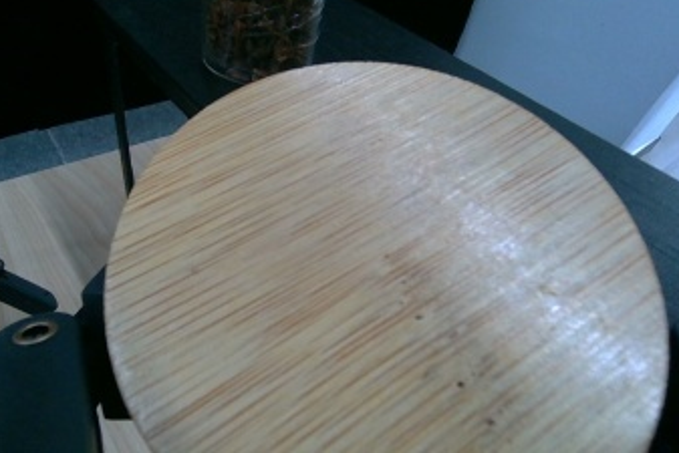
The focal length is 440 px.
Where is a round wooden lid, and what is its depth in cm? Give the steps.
Location: (381, 294)
Endpoints: (111, 256), (647, 256)
Apparent size = 647 − 111 = 536 px
Physical size ≈ 8.5 cm
Depth = focal length × physical size ÷ apparent size = 440 × 8.5 ÷ 536 = 7.0 cm
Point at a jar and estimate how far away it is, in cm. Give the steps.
Location: (262, 5)
Endpoints: (204, 26), (317, 26)
Apparent size = 317 − 204 = 113 px
Physical size ≈ 5.9 cm
Depth = focal length × physical size ÷ apparent size = 440 × 5.9 ÷ 113 = 23.0 cm
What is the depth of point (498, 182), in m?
0.077
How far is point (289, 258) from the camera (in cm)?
6.9
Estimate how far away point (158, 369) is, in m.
0.060
